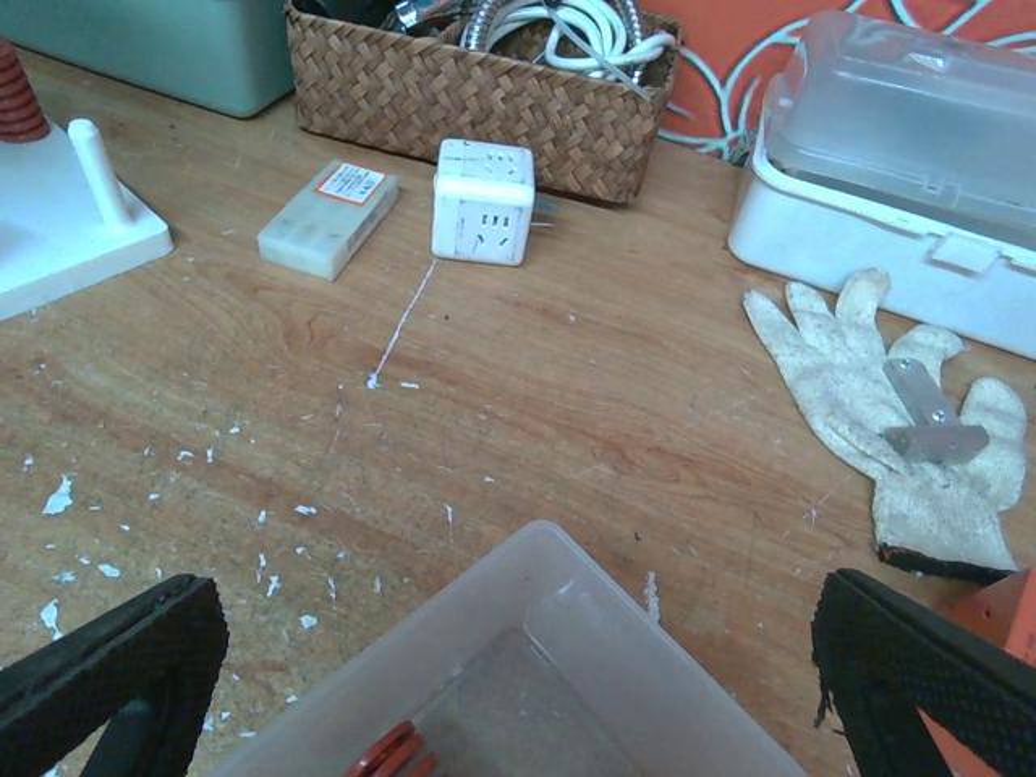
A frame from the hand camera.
Q: I'd like to know the width of the white adapter cube at pixel (483, 178). Report lengths in centimeters.
A: 5.7
Q: Does the glove at pixel (936, 513) or the wicker basket at pixel (382, 89) sit farther from the camera?
A: wicker basket
Q: What's the distance from my viewpoint to the white base plate at pixel (59, 250), in centimeters?
A: 33.3
